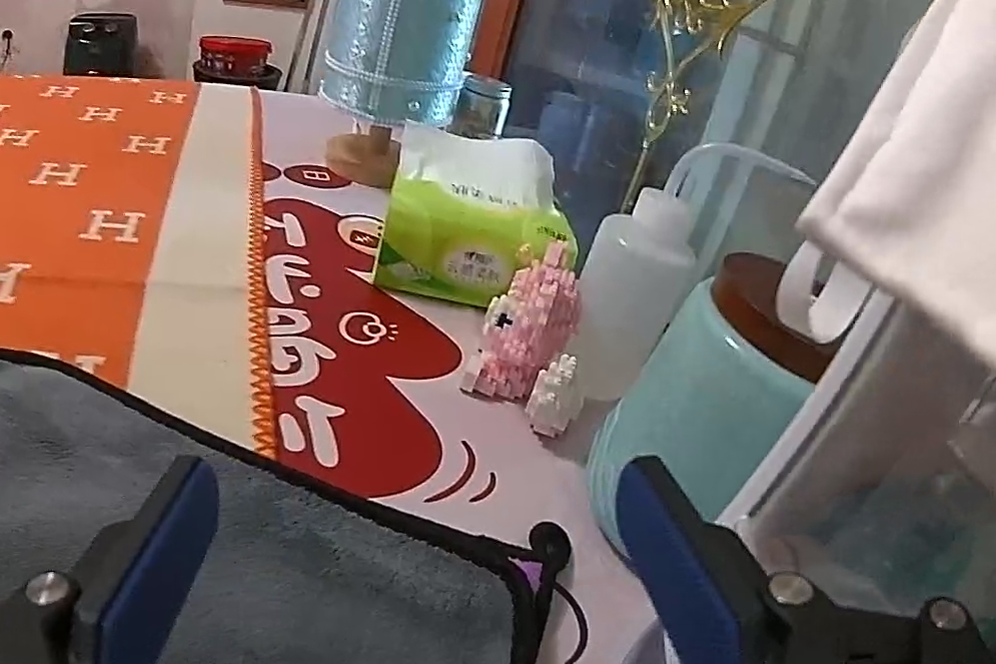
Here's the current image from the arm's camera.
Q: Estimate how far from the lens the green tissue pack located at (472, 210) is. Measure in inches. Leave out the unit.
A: 16.1
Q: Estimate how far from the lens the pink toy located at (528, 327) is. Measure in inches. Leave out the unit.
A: 12.5
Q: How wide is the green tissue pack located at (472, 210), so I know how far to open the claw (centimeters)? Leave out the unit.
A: 13.0
